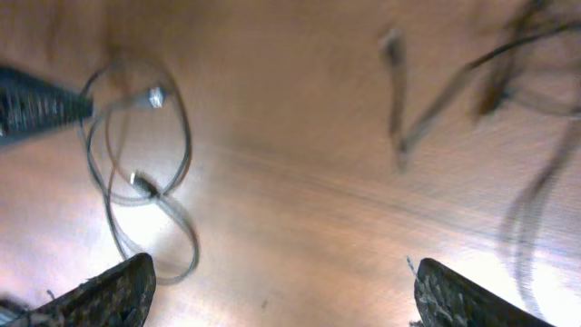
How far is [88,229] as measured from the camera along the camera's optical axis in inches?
15.93

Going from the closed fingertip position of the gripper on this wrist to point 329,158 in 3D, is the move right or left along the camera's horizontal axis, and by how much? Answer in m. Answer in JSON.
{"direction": "right", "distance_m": 0.037}

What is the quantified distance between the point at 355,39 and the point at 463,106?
96 millimetres

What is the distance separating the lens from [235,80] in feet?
0.910

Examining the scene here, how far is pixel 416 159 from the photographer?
0.771 ft

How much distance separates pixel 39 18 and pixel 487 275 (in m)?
0.544

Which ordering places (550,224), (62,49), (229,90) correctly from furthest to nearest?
(62,49) > (229,90) > (550,224)

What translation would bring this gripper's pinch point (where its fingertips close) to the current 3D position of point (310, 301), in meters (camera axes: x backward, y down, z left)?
(-0.205, 0.106, -0.024)

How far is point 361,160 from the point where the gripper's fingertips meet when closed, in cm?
17.2

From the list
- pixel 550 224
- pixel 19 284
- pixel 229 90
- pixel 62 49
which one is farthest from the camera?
pixel 19 284

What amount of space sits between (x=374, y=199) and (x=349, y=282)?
8.8cm

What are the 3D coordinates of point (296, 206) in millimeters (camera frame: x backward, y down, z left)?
(-282, 42, -8)

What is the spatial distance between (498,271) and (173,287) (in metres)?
0.346

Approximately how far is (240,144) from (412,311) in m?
0.221

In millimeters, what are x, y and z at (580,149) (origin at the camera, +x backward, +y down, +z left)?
(-197, -9, -197)

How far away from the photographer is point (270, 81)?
10.44 inches

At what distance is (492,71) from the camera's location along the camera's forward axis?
0.672 feet

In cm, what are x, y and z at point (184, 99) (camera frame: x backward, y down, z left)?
(-30.3, -6.5, 10.6)

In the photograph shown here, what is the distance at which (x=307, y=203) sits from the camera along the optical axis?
27.8cm

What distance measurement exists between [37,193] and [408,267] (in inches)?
19.96

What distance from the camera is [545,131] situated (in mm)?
201

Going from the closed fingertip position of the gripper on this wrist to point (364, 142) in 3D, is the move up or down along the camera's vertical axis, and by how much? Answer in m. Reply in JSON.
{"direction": "up", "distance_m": 0.052}

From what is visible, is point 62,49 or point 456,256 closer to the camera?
point 456,256

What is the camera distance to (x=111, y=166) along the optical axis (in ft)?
1.188

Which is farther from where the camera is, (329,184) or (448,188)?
(329,184)

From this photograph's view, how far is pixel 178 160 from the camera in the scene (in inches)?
12.69

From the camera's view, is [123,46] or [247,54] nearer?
[247,54]
